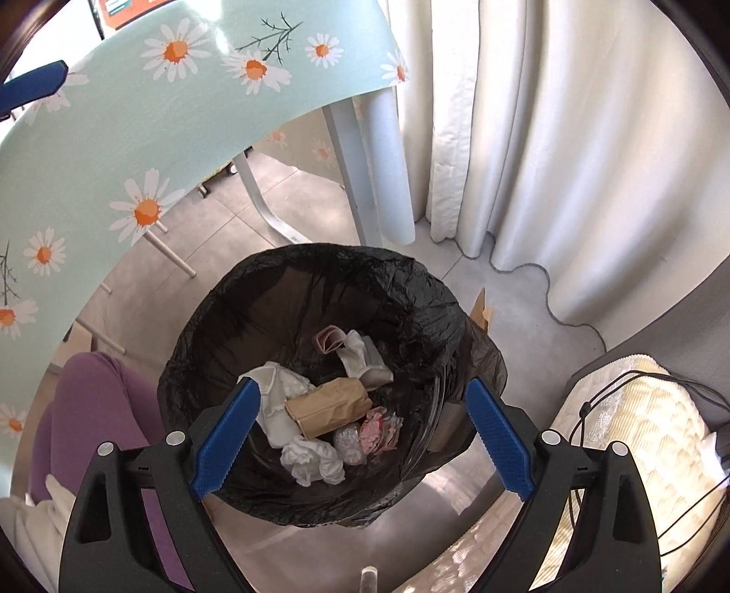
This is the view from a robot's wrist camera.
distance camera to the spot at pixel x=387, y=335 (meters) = 0.326
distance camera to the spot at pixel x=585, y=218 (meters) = 0.464
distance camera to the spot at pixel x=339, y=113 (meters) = 0.298
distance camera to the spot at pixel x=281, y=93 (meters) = 0.195
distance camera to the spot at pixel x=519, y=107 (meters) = 0.385
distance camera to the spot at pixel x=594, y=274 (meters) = 0.475
